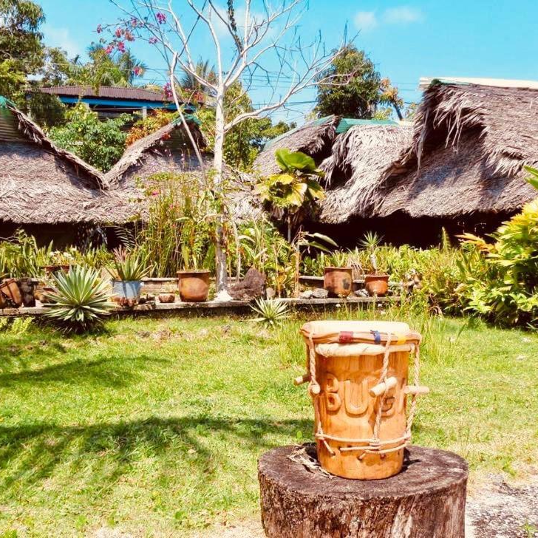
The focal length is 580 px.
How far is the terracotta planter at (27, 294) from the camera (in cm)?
737.1
